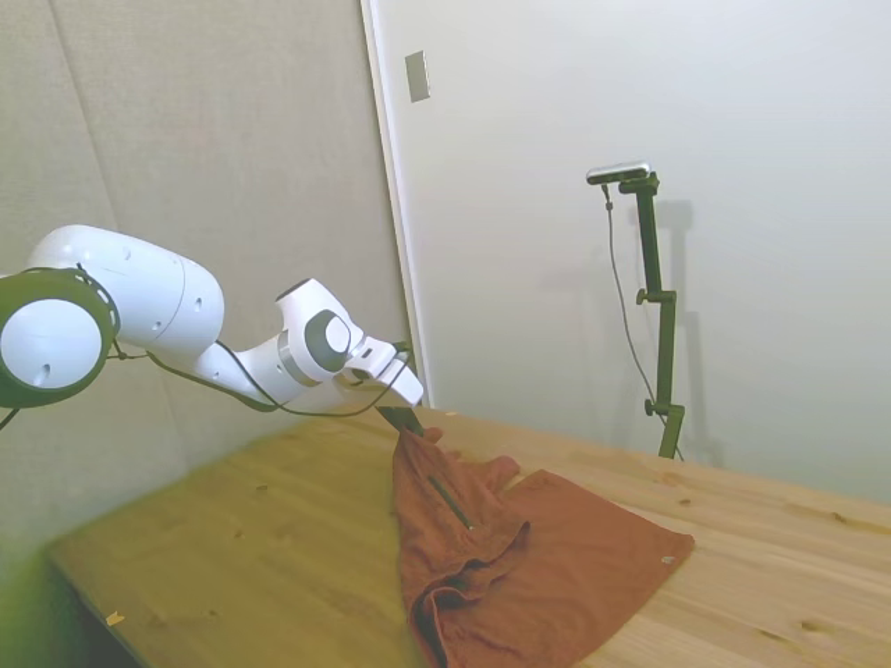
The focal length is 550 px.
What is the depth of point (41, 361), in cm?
40.7
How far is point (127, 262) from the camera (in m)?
0.524
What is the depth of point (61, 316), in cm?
41.9
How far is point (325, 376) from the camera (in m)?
0.790
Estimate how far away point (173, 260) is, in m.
0.573
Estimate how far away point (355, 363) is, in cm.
86.9
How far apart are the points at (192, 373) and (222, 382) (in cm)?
5.2
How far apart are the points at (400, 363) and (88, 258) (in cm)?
46.7
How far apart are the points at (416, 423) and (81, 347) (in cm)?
61.6
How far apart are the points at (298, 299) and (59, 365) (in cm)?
41.6
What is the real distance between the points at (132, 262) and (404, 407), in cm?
52.2
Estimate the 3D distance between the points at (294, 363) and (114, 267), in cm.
29.4
